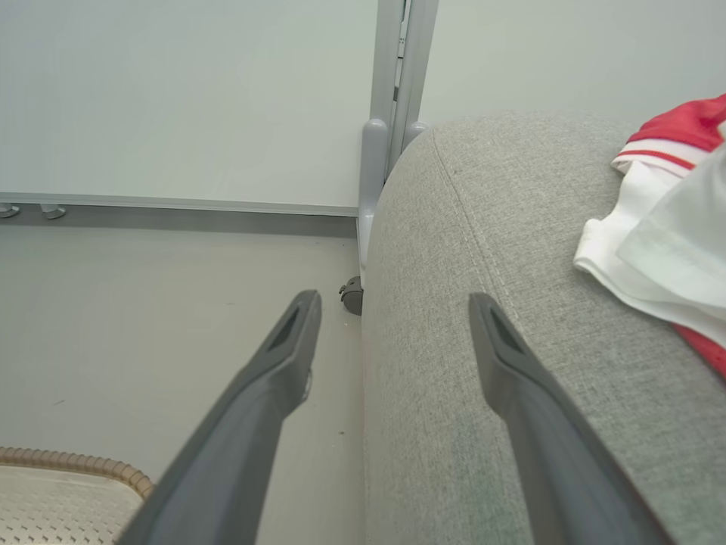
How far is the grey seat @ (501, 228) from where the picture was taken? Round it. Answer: About 7 inches.
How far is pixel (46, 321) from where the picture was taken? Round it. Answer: About 21 inches.
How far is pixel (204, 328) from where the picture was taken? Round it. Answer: About 21 inches.
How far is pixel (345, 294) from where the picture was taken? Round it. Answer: About 22 inches.
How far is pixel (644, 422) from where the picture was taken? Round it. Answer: About 4 inches.
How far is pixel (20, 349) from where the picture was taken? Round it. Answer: About 19 inches.
